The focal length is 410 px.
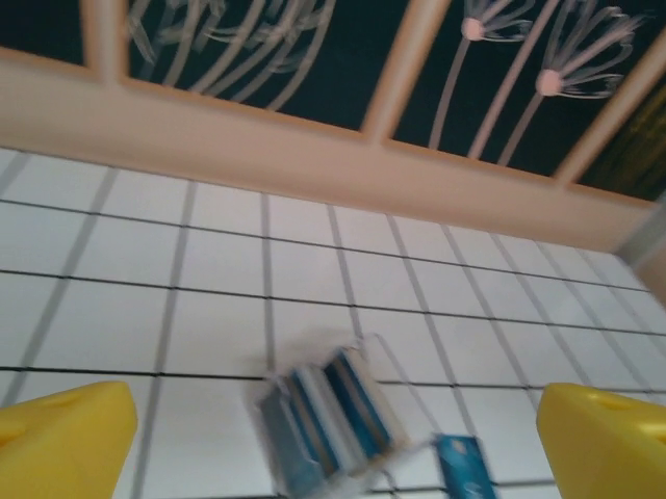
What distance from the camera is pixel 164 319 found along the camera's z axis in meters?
0.39

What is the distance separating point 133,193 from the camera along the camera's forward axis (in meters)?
0.51

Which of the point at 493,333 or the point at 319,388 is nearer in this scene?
the point at 319,388

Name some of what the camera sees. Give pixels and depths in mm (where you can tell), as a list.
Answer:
- loose teal credit card (463, 468): 374 mm
- clear plastic box (328, 426)
- peach wooden wall (312, 145): 586 mm

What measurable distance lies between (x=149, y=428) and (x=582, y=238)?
808mm

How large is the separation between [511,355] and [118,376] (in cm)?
43.2

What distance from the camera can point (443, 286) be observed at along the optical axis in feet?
1.84

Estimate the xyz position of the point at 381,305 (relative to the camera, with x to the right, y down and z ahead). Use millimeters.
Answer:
(61, 64, 498)

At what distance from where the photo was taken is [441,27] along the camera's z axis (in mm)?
505

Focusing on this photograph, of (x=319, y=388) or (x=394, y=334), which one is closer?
(x=319, y=388)

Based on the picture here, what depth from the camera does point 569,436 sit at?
0.269 ft

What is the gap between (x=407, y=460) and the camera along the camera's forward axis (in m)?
0.36

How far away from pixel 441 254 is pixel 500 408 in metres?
0.24

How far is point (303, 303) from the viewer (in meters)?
0.46

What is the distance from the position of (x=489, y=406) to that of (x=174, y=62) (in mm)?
532

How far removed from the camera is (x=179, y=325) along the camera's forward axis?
0.39 meters

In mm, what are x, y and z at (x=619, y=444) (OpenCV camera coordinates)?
(49, 32, 68)

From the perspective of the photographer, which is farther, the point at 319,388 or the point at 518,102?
the point at 518,102
